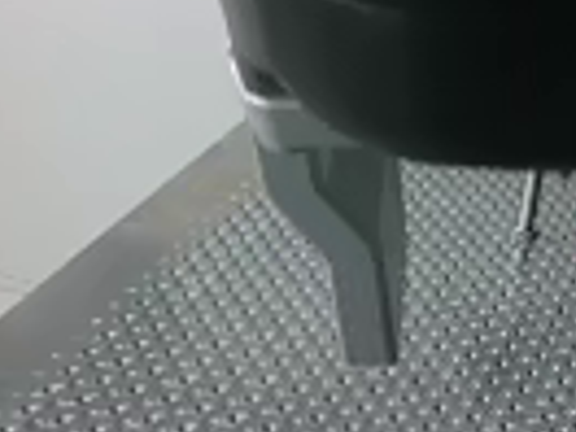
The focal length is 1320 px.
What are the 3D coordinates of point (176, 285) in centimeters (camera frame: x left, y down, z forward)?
(6.8, 4.4, 85.8)

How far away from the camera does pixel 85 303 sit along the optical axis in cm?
83.5

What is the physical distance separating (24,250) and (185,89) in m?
0.404

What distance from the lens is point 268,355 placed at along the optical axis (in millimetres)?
798

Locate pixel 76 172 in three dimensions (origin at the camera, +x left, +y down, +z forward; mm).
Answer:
(285, -59, 1920)

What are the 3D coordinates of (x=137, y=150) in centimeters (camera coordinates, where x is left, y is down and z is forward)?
(19.8, -8.7, 186.1)

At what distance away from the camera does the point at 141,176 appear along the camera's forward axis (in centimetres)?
187.9

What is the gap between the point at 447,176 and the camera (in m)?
1.017

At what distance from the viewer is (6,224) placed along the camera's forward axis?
2.016 m

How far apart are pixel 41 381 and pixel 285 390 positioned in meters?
0.132

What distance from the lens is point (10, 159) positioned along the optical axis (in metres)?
1.955

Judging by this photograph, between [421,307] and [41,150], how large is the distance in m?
1.157

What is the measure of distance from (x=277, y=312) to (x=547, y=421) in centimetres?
18.6

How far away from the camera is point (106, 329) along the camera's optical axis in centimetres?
81.2

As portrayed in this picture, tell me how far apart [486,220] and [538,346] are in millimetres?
161

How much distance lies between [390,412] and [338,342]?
73 millimetres

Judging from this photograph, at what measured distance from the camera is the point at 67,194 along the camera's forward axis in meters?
1.943

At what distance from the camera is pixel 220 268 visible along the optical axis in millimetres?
878
